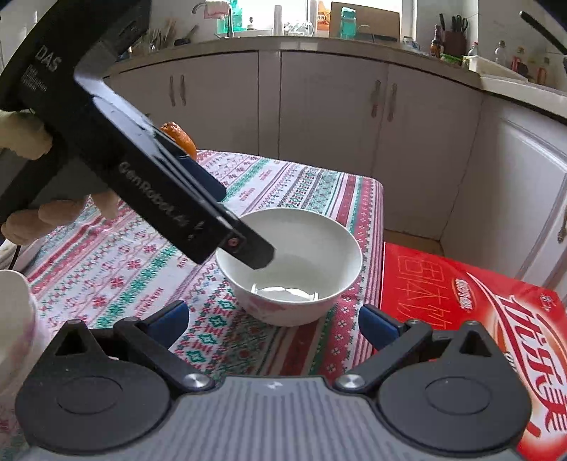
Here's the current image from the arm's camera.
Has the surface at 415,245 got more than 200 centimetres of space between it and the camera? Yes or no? no
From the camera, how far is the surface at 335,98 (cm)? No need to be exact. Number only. 82
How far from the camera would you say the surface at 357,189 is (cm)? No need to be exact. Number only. 39
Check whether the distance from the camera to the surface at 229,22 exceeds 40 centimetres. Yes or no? yes
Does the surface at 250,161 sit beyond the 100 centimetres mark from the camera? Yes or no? no
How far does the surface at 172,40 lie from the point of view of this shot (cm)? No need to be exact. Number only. 118
